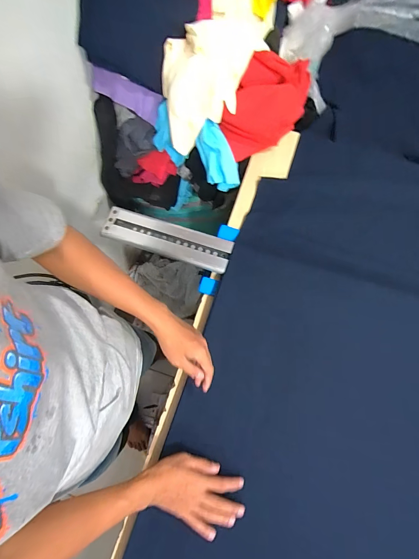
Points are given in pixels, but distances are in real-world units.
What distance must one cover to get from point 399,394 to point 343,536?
306 mm

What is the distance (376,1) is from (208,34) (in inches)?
35.33

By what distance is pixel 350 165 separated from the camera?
805 mm

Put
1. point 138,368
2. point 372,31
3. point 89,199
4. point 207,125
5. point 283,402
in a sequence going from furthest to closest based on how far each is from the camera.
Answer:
point 372,31 → point 89,199 → point 207,125 → point 283,402 → point 138,368

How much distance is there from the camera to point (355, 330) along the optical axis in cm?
69.9

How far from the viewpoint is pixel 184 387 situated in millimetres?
688

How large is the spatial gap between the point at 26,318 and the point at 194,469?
1.471 ft

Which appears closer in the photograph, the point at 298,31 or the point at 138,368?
the point at 138,368

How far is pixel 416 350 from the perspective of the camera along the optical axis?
67.6cm

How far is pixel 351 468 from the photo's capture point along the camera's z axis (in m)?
0.63

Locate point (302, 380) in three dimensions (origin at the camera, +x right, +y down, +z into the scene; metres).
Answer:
(0.216, 0.234, 0.699)

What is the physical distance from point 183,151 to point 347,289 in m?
0.57

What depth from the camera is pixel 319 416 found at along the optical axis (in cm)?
66.8

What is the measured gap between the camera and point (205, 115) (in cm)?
76.8

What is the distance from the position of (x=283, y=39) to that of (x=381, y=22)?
393 millimetres

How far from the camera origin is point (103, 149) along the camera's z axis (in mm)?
949

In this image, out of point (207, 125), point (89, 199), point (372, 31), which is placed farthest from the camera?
point (372, 31)

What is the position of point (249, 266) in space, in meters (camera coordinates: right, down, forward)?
(0.096, -0.031, 0.725)

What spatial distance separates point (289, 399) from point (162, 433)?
11.60 inches

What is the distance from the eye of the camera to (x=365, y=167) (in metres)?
0.79

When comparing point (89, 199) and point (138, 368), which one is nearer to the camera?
point (138, 368)

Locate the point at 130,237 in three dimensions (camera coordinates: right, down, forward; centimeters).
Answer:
(-20.0, -10.7, 76.1)
